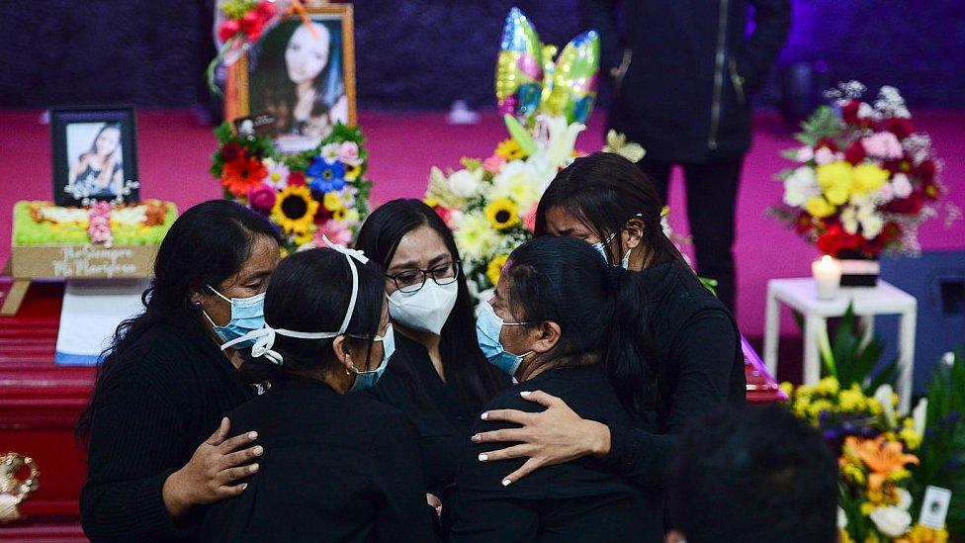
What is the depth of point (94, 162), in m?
6.742
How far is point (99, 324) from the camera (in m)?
6.305
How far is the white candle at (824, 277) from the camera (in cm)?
828.1
